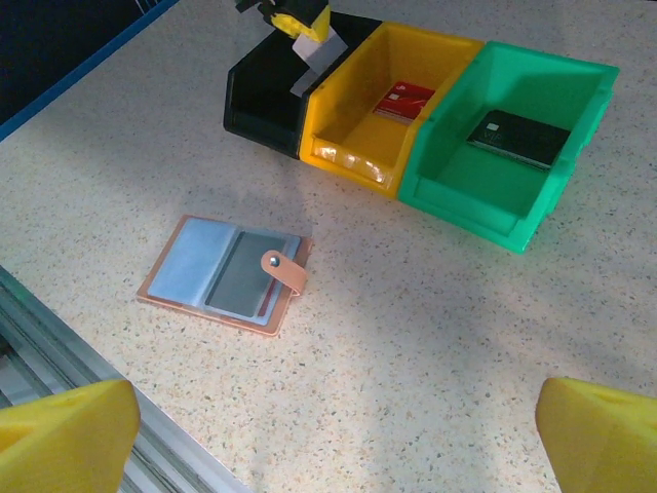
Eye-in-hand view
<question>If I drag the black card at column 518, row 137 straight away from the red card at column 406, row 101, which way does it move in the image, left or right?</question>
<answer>right</answer>
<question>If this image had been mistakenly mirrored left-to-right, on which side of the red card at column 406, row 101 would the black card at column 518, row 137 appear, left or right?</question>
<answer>left</answer>
